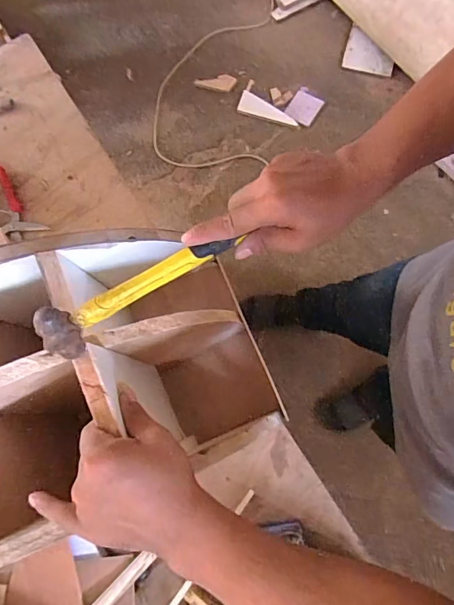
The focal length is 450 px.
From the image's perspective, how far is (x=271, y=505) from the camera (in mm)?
660

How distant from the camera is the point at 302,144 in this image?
1639mm

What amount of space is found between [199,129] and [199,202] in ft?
0.933

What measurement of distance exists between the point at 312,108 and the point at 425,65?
1.381 ft

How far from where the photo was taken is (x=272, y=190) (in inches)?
14.38

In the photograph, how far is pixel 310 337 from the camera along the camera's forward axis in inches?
55.33

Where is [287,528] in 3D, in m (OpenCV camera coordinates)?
(0.085, 0.305, 0.620)

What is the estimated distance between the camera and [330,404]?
1.430 metres

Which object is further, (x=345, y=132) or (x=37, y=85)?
(x=345, y=132)

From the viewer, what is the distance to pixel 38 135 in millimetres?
839

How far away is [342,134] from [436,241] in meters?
0.533

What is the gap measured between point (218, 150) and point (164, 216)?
324 mm

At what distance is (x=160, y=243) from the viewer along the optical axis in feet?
1.838

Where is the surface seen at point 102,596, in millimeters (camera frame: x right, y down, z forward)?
(-161, 385, 622)

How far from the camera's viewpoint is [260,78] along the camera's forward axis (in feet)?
5.382

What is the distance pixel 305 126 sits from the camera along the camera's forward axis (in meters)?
1.617

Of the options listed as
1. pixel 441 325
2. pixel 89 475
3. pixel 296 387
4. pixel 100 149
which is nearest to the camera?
pixel 89 475

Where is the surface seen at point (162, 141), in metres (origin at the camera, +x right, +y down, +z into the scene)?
(-0.235, -0.600, 1.636)

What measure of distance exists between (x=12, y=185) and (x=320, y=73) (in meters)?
1.279

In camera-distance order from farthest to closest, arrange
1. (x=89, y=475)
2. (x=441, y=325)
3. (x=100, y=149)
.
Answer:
(x=100, y=149)
(x=441, y=325)
(x=89, y=475)

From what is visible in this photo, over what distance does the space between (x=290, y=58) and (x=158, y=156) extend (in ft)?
2.073

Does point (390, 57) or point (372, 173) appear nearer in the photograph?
point (372, 173)

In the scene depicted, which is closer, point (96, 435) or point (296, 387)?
point (96, 435)
